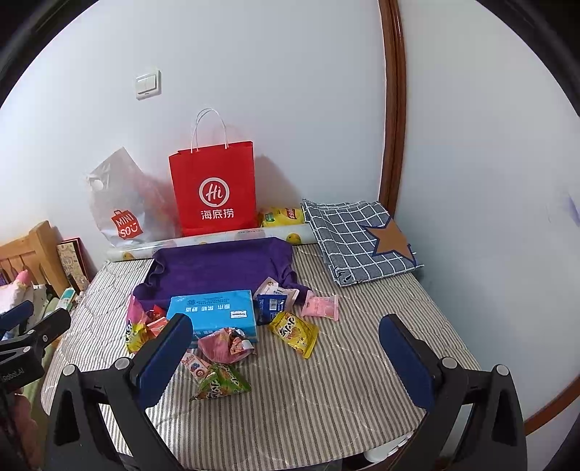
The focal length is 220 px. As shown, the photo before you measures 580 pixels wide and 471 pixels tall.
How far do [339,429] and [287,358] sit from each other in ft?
0.49

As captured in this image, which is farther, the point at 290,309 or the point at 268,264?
the point at 268,264

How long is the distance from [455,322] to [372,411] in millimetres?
403

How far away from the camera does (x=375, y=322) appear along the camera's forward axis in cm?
39.7

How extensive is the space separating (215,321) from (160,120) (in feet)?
2.05

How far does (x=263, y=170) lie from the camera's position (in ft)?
2.23

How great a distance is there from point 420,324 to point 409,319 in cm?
2.9

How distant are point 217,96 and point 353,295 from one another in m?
0.67

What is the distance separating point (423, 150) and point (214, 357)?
0.74m

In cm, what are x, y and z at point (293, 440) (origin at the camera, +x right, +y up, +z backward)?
(0.9, -25.5, -22.0)

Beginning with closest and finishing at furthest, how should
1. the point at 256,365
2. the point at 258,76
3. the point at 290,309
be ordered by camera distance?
the point at 256,365 → the point at 290,309 → the point at 258,76

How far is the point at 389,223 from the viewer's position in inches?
24.62

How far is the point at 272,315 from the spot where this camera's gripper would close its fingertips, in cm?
27.5

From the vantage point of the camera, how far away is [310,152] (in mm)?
668

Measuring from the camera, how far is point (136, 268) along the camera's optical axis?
0.53 metres

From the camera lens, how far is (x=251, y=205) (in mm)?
601

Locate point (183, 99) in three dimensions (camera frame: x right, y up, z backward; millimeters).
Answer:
(-312, 462, -508)

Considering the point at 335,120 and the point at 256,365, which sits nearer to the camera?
the point at 256,365

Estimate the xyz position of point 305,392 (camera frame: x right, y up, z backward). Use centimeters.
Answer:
(2.8, -21.2, -28.7)

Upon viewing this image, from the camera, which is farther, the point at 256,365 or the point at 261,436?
the point at 256,365

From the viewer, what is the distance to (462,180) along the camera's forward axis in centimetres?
41.0

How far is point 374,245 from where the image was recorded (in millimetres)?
572

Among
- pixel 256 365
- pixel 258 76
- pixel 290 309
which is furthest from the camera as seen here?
pixel 258 76

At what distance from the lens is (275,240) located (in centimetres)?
58.5

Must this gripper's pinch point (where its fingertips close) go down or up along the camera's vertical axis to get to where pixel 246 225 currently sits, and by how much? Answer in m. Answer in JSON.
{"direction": "up", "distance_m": 0.112}

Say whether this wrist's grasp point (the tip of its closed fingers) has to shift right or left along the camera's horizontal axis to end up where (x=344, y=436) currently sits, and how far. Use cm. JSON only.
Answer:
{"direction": "right", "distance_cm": 7.9}

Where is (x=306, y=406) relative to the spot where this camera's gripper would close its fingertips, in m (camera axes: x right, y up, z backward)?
(0.028, -0.189, -0.139)
